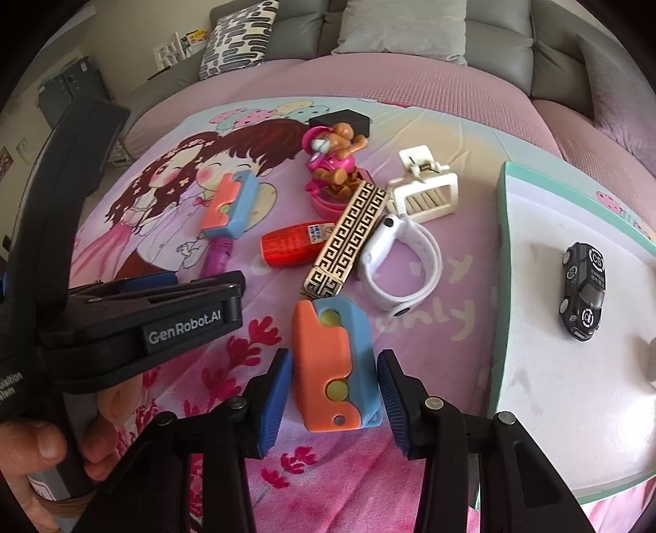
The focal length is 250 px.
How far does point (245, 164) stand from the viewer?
23.5 centimetres

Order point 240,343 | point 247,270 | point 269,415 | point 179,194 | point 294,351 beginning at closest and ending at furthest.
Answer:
point 269,415 → point 294,351 → point 240,343 → point 247,270 → point 179,194

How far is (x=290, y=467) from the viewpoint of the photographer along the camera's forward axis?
109 mm

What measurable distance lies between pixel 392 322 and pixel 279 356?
0.07 metres

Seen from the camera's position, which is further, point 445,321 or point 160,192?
point 160,192

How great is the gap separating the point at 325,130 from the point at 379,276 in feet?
0.44

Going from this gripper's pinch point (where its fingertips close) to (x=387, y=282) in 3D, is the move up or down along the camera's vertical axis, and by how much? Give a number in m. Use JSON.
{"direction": "up", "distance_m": 0.041}

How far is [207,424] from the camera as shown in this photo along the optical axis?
0.205 ft

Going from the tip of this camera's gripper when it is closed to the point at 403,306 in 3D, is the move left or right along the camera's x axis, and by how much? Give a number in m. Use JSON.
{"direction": "right", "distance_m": 0.036}

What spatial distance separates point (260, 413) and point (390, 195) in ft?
0.47

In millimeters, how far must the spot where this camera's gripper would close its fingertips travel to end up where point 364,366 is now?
25

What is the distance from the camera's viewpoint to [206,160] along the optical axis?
0.25 meters

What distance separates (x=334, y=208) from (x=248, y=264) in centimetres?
7.4

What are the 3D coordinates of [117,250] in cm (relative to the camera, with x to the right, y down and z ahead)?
(-25.1, -4.6, 21.2)

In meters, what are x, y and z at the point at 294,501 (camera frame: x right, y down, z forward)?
(-0.020, 0.111, 0.097)

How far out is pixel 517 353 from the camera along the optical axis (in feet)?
0.38

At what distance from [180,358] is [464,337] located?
0.18 m

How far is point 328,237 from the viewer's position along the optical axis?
14.4 centimetres

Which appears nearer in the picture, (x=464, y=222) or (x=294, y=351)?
(x=294, y=351)

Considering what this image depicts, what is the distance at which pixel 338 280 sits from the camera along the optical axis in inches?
5.55

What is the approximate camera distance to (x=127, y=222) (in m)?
0.23

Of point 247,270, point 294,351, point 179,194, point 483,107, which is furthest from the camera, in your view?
point 483,107

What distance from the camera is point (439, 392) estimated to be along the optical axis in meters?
0.12

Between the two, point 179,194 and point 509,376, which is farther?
point 179,194

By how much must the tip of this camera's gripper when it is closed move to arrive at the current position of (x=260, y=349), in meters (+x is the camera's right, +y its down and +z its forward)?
(-0.044, -0.001, 0.014)

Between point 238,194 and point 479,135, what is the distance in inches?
10.83

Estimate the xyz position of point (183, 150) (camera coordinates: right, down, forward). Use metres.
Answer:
(-0.221, -0.207, 0.285)
